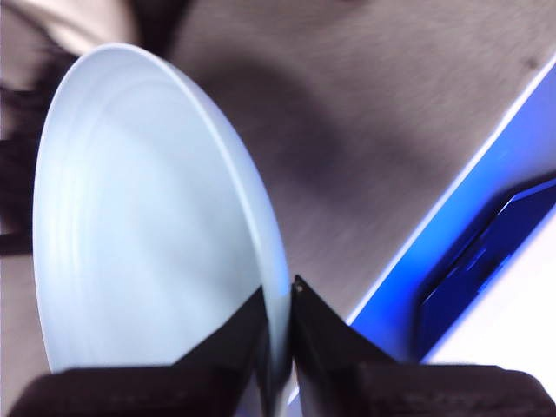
Please tell me whether the spot at pixel (328, 56) or the plate at (148, 225) is farther from the camera.
The spot at pixel (328, 56).

Could you check if the spot at pixel (463, 50) is closer to the camera than 10 centimetres? True or false?
false

How far away does the spot at pixel (131, 83) sit from the point where this was shot? Measure in centimetres.
Roughly 17.2 centimetres.

